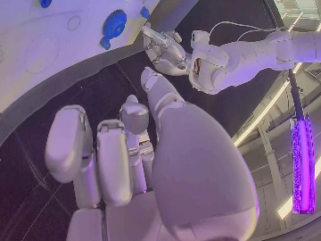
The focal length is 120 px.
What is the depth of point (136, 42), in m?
0.43
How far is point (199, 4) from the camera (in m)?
0.64
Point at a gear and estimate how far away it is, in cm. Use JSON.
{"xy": [115, 23], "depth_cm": 20.9}
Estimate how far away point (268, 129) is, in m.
2.58
